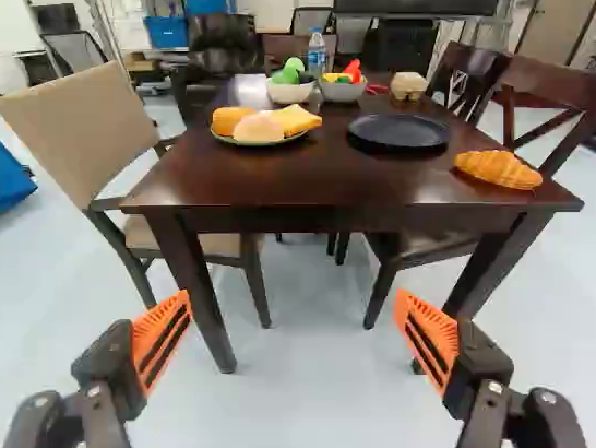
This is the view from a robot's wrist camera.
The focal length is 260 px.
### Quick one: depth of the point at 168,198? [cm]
43.2 cm

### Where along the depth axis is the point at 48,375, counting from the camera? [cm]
81.3 cm

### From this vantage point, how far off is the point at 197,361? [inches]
34.7 in

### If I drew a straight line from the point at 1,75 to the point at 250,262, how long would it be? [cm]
608.5 cm

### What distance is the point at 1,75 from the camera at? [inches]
158.0 in

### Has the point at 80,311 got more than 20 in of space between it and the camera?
yes

